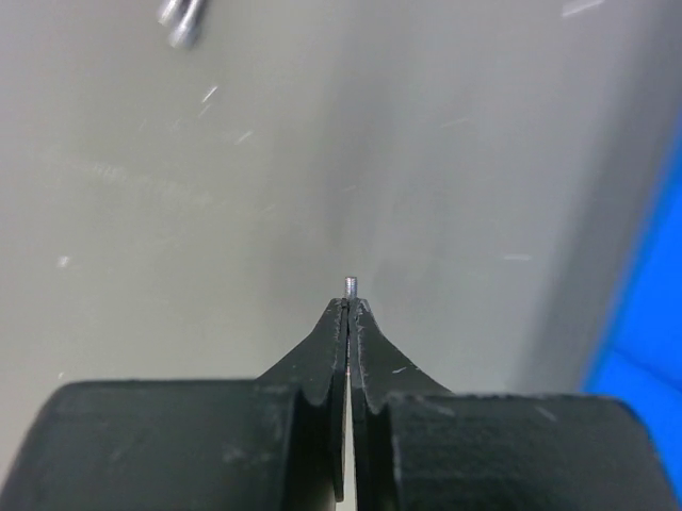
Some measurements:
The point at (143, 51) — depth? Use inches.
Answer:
6.4 in.
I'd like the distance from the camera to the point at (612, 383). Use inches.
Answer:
7.1 in.
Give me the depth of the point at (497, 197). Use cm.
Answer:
18.6 cm.
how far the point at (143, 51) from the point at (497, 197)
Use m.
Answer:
0.160 m.
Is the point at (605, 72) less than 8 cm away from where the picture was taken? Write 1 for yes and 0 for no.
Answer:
0
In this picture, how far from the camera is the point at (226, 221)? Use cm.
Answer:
17.9 cm.
